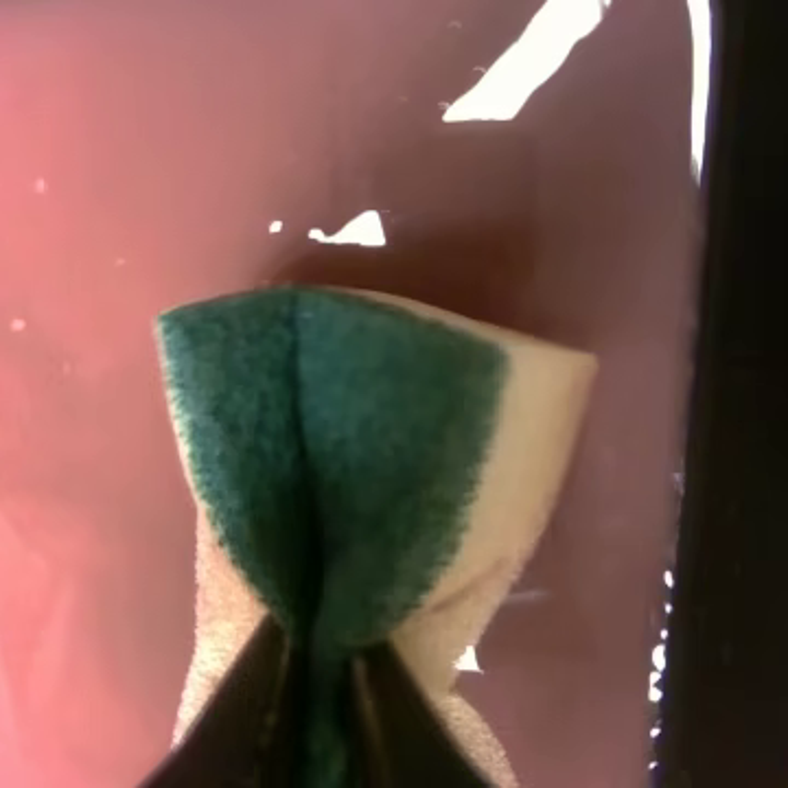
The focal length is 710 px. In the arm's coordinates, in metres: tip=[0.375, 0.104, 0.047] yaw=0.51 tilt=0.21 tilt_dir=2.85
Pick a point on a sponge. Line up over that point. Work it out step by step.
Sponge: at (408, 491)
Where the gripper would land: (316, 652)
Gap right in the picture ≈ 0.011 m
Gap up in the picture ≈ 0.024 m
Picture right, in the arm's axes = (cos(yaw), sin(yaw)) = (cos(0.51), sin(0.51)) = (0.873, 0.488)
Picture up, in the arm's axes = (-sin(yaw), cos(yaw)) = (-0.488, 0.873)
Move = gap right × picture right + gap up × picture up = 0.011 × (0.873, 0.488) + 0.024 × (-0.488, 0.873) = (-0.002, 0.026) m
Target = tip + move = (0.375, 0.104) + (-0.002, 0.026) = (0.373, 0.130) m
Distance to move = √((-0.002)² + 0.026²) = 0.026 m
Lined up already (within 0.02 m)? 0.026 ≥ 0.02, so no
